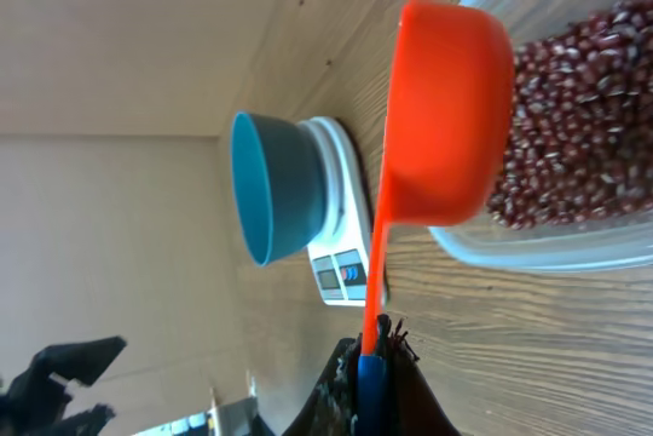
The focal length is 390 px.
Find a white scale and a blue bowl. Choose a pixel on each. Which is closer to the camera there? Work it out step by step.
White scale: at (340, 246), depth ≈ 43.3 cm
Blue bowl: at (278, 175), depth ≈ 36.1 cm
Depths: 36.1 < 43.3
Closer: blue bowl
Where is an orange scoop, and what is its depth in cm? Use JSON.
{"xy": [450, 102], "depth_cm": 9.3}
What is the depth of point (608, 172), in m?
0.165
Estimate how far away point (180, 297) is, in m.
1.082
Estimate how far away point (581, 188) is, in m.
0.175
